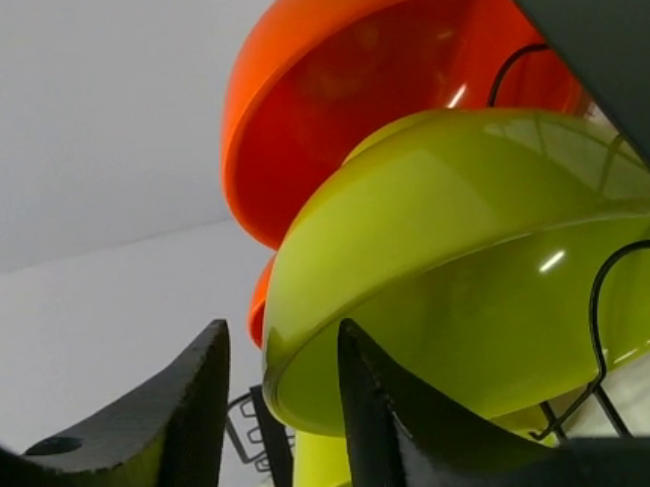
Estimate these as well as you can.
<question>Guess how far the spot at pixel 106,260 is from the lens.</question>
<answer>approx. 0.804 m</answer>
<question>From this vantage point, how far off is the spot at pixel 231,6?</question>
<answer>approx. 0.488 m</answer>
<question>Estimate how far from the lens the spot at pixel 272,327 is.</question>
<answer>approx. 0.125 m</answer>
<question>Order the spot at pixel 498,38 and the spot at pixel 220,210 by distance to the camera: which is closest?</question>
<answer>the spot at pixel 498,38</answer>
